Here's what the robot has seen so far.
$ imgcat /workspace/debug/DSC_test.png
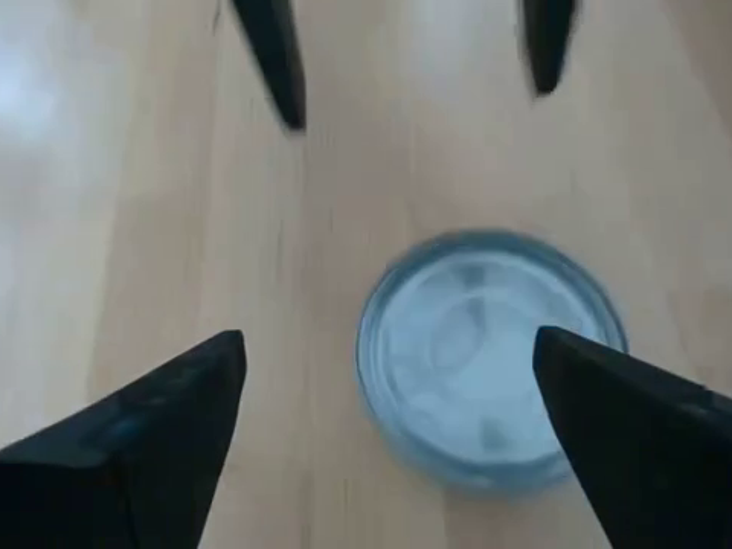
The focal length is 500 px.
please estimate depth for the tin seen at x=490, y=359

7.4 inches from the camera.

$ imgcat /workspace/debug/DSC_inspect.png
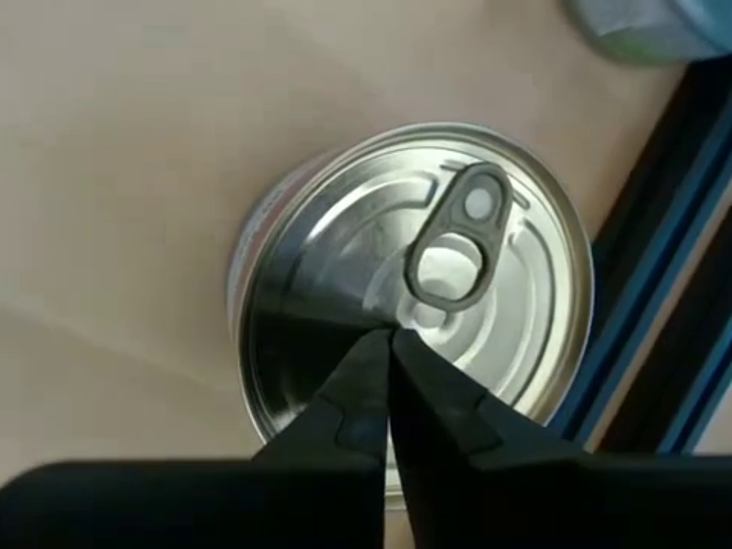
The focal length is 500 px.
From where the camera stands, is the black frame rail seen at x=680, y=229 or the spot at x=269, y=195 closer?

The spot at x=269, y=195 is nearer.

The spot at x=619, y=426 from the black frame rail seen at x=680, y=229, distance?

Estimated: 2.8 inches.

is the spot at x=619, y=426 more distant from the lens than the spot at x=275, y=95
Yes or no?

Yes.

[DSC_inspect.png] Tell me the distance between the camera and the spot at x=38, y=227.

Somewhere near 4.2 inches.

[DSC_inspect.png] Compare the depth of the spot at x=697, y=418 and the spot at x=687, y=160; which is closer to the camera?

The spot at x=687, y=160, I think.

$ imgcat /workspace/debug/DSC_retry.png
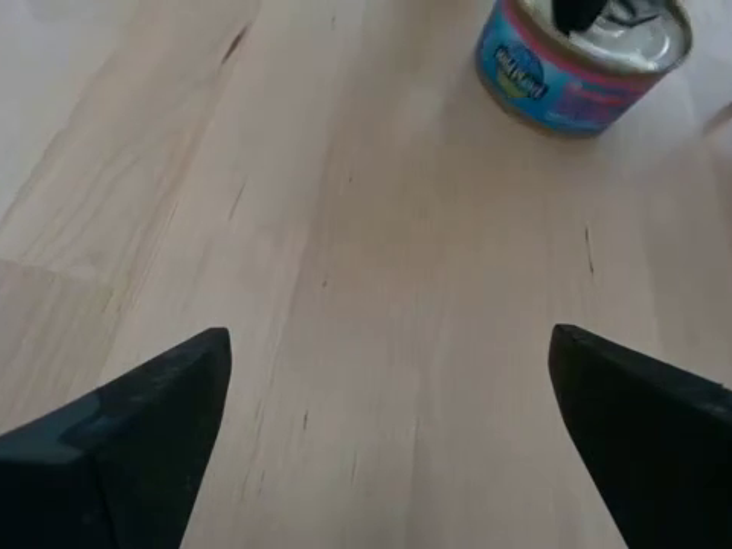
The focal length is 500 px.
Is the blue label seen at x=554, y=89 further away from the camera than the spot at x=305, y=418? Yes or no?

Yes.

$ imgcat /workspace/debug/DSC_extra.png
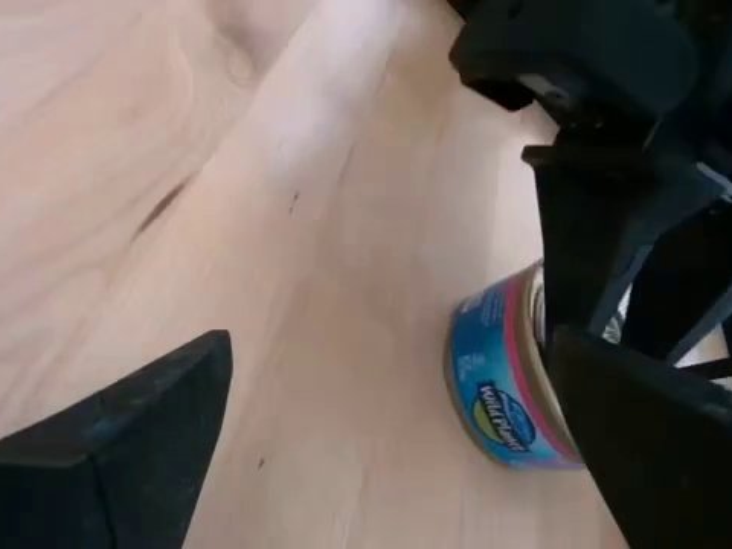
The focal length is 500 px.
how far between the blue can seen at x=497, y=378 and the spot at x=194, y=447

Around 5.0 inches.

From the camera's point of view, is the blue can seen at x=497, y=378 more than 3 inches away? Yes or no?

Yes.

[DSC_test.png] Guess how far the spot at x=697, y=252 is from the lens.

Somewhere near 7.8 inches.

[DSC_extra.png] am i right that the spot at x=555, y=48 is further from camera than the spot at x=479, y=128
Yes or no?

No.

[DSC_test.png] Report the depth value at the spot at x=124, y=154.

It's 9.8 inches away.

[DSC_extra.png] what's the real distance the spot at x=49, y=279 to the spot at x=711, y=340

~19.7 inches

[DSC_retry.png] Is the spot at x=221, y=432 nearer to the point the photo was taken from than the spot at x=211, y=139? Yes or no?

Yes.

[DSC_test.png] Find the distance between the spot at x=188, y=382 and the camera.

The depth is 3.1 inches.

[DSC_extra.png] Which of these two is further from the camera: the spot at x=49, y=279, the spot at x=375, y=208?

The spot at x=375, y=208 is further away.

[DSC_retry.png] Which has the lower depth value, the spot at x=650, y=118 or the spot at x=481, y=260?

Should be the spot at x=481, y=260.

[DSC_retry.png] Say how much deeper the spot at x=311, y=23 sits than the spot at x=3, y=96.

2.5 inches, approximately.

